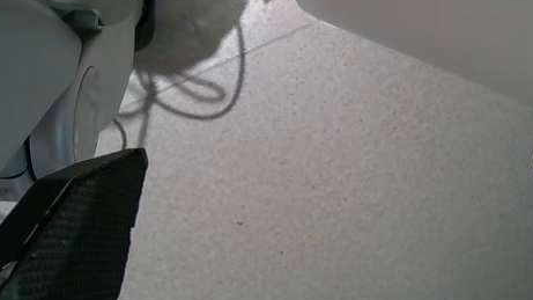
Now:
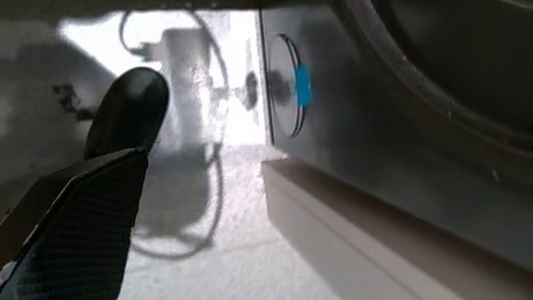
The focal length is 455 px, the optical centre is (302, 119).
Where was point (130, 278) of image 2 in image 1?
[187, 86]
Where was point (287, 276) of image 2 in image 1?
[329, 56]
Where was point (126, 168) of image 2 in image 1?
on the gripper
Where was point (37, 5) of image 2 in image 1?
out of view
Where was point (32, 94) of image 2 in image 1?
out of view
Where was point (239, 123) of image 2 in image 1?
out of view
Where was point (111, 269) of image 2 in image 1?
on the gripper
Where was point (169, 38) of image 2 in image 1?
out of view
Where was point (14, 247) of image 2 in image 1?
on the gripper
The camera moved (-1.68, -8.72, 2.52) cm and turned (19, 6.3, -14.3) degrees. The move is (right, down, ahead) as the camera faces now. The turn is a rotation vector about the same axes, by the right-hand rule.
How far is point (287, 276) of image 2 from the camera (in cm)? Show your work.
In image 1: (329, 56)
Lens distortion: small
With the camera's turn undone = (329, 56) rotated by (-19, -6.3, 14.3) degrees = (275, 209)
Parallax in y = 209 - 276 = -67 px
Pixels from centre = 209 - 119 = 90 px
Depth = (focal length * move down - pixels from centre * move ahead) / parallax = (455 * (-8.72) - 90 * 2.52) / (-67) = (-3967.6 - 226.8) / (-67) = -4194.4 / (-67) = 62.6 cm
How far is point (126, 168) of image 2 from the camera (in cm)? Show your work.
In image 1: it moves with the camera, so can't triangulate
Depth by eye ~ 9.7 cm
